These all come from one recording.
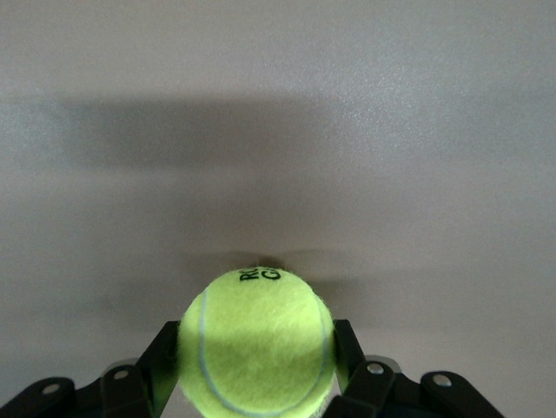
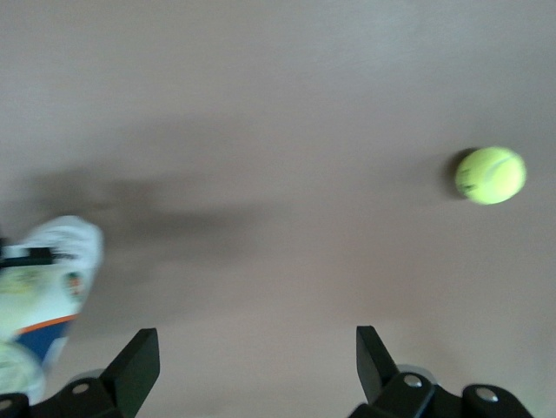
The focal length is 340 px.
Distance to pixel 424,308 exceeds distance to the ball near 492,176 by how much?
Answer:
Approx. 12.6 cm.
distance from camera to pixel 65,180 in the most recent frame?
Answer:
Approx. 41.7 cm.
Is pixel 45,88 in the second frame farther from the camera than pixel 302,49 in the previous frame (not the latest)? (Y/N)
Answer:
Y.
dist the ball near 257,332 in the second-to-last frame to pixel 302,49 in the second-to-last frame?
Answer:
Approx. 11.7 cm.
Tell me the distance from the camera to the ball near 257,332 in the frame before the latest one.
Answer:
Approx. 12.4 cm.
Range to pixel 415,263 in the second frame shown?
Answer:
Approx. 48.4 cm.
